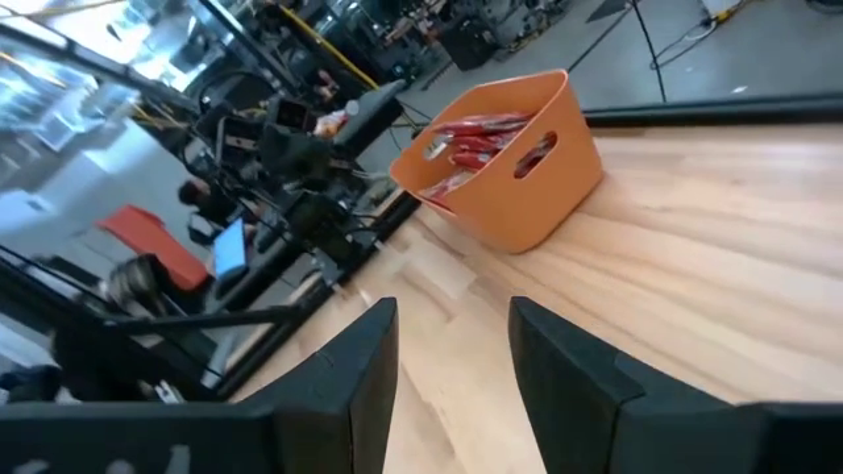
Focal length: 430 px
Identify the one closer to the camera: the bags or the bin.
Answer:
The bin.
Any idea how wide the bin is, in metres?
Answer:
About 0.172 m.
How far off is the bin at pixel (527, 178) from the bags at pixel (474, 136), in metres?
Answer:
About 0.114 m.
